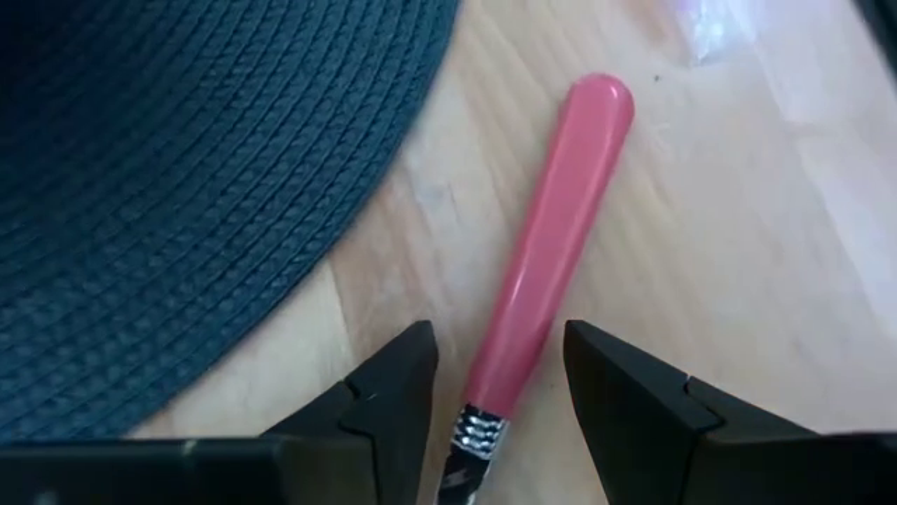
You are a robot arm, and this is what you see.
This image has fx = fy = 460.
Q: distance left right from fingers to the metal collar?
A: For the metal collar: 5 mm left.
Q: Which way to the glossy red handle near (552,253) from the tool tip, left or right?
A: Should be right.
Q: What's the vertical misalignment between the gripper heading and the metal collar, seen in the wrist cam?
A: Approximately 11 mm down.
